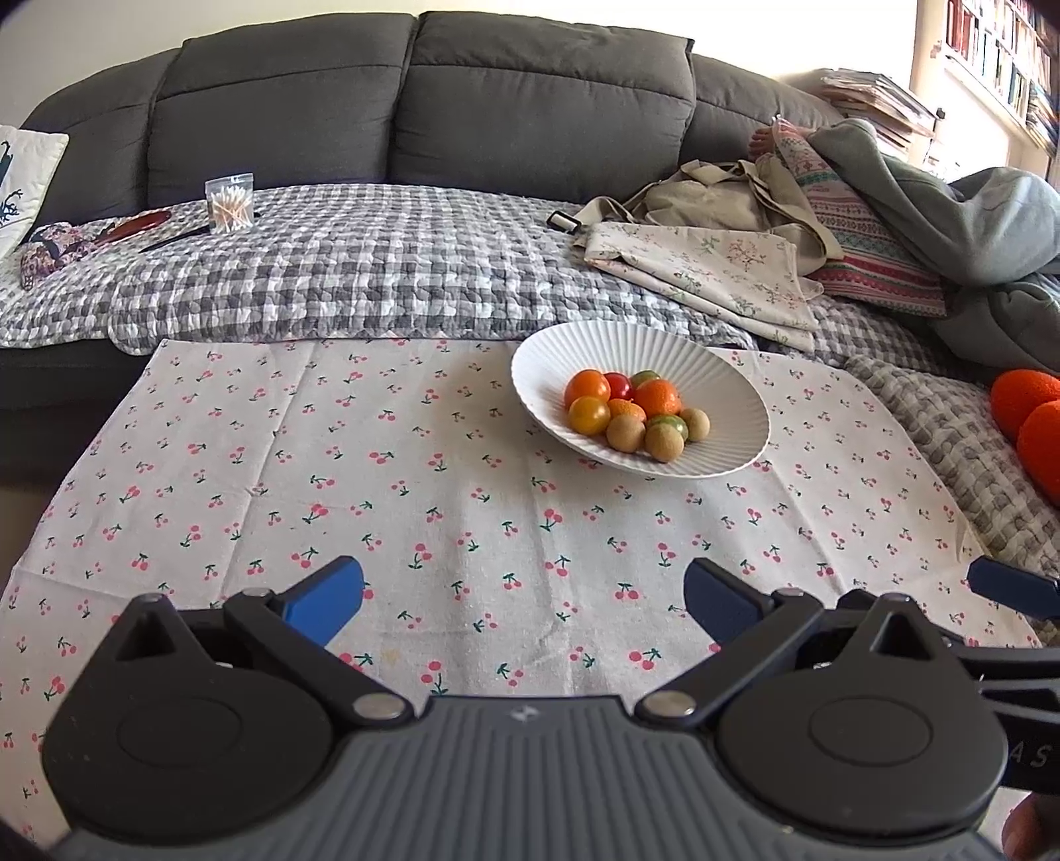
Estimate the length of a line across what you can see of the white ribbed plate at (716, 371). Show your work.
Physical size ≈ 21.3 cm
Edges: (512, 360), (768, 440)
Apparent size = √((768 − 512)² + (440 − 360)²) = 268 px
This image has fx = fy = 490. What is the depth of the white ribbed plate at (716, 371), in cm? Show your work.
Depth = focal length × physical size ÷ apparent size = 490 × 21.3 ÷ 268 = 38.9 cm
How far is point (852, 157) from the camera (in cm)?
57.3
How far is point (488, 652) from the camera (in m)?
0.242
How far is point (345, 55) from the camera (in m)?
0.727
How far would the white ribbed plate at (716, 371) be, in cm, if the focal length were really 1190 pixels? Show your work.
Depth = focal length × physical size ÷ apparent size = 1190 × 21.3 ÷ 268 = 94.6 cm
